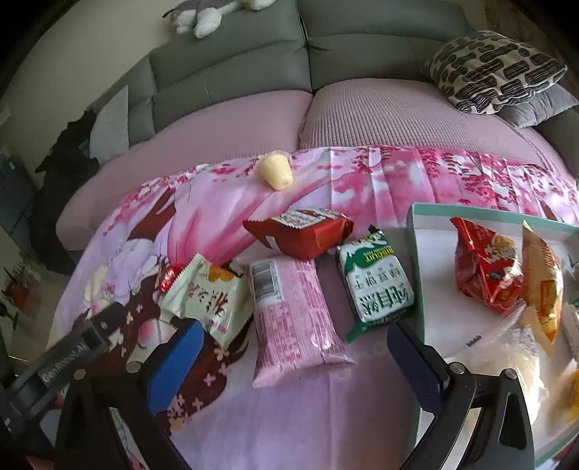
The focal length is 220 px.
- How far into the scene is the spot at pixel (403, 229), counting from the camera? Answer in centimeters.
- 18.7cm.
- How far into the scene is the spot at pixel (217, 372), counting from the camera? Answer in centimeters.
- 15.0cm.
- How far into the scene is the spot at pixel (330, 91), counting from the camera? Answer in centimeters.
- 55.7cm.
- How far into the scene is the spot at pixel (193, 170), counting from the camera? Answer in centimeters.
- 35.2cm.
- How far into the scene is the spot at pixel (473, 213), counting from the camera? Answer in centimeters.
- 15.2cm.
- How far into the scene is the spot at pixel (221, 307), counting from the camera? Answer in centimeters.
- 16.4cm.
